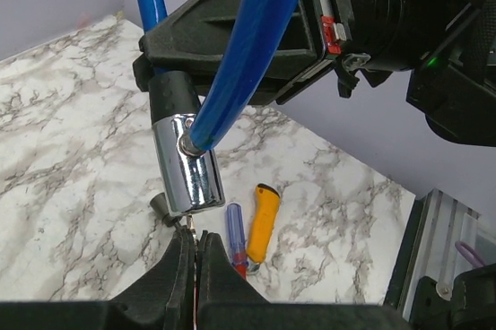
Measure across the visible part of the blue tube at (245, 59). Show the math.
True span ≈ 1.2 cm
Opposite edges: (226, 51), (267, 69)
Apparent span = sqrt((267 - 226)^2 + (69 - 51)^2) = 45 px
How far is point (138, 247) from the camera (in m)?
0.450
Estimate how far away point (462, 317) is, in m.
0.372
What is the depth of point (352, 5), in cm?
19.2
